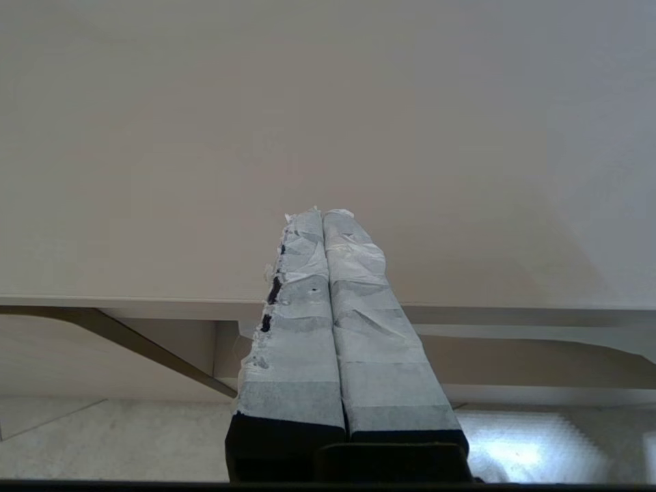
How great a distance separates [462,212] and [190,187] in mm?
146

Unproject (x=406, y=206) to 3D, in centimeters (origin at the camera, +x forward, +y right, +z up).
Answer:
(24.1, 4.1, 2.1)

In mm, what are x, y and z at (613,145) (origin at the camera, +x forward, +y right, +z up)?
(263, 158, 56)

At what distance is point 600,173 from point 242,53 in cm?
22.1

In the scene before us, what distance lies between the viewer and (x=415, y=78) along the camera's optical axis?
0.915 feet

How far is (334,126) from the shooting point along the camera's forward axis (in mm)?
261

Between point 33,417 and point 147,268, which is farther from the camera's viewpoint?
point 33,417

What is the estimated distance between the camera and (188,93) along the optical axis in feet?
0.878

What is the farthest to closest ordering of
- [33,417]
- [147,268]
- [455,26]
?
[33,417] → [455,26] → [147,268]

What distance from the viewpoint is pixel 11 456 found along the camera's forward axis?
0.748 metres

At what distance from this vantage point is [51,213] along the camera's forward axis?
0.227 meters

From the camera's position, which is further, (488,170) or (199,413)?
(199,413)

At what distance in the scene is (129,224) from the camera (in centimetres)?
22.7

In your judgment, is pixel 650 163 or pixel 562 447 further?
pixel 562 447

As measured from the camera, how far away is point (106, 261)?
0.217 metres

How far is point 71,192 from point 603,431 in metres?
1.028

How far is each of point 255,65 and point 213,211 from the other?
107mm

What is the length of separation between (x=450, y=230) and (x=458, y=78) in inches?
4.16

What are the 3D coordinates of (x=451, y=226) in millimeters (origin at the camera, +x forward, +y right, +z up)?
(237, 63, 10)

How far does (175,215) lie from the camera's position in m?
0.231

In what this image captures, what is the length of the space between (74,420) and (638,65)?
3.081 ft

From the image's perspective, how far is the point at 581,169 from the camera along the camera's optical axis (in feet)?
0.837

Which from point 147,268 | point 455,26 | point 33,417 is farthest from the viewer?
point 33,417
